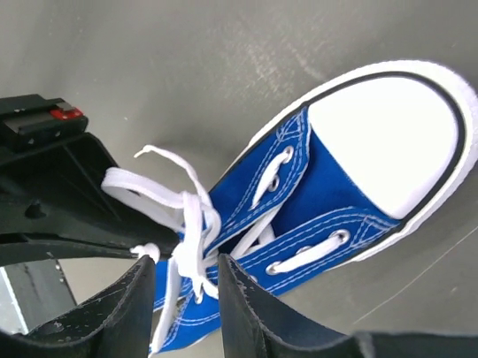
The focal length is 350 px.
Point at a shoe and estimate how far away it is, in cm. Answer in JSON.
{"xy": [357, 163], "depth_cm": 15.8}
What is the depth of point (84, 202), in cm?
17.4
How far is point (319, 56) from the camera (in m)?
0.20
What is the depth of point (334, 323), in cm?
21.5
